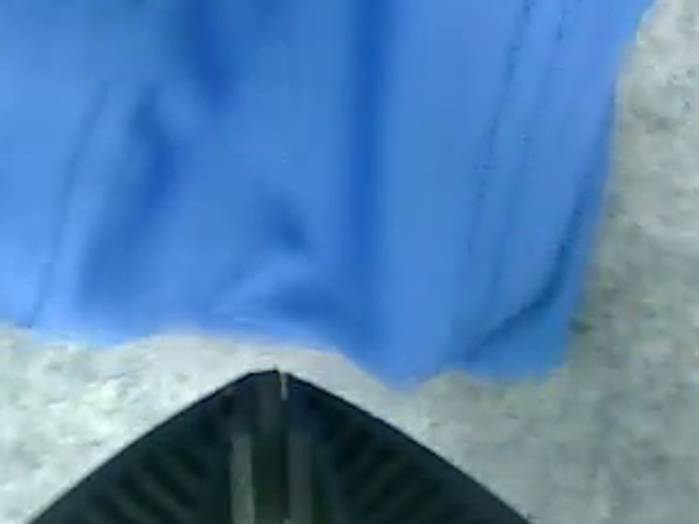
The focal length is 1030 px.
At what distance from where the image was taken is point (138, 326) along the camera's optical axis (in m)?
0.207

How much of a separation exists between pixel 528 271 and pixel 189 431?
3.89 inches

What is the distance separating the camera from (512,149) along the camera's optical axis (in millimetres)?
192

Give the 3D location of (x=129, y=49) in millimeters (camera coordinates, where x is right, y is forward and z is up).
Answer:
(-39, 183, 38)

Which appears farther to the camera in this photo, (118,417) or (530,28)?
(118,417)

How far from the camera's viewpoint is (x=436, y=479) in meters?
0.108

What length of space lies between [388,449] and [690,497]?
136 mm

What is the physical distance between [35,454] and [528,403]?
105 millimetres

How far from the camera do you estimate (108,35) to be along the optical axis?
0.182 metres

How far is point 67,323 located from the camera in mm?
206

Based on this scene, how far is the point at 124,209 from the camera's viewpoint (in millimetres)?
196

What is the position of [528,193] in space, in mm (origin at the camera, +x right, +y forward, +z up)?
(34, 196, 13)

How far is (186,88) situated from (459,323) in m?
0.069

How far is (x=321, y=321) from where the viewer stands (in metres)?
0.204

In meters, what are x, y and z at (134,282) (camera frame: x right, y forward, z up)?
(-0.042, 0.202, -0.004)

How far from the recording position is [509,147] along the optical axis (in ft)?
0.631

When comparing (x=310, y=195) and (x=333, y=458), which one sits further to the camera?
(x=310, y=195)

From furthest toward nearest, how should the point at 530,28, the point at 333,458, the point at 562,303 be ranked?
the point at 562,303, the point at 530,28, the point at 333,458

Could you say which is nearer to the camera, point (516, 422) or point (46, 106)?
point (46, 106)

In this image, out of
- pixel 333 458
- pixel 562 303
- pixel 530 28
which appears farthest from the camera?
pixel 562 303

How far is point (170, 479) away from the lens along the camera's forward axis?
111 mm

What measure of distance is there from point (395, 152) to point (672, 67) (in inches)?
2.08

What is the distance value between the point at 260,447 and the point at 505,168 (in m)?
0.091
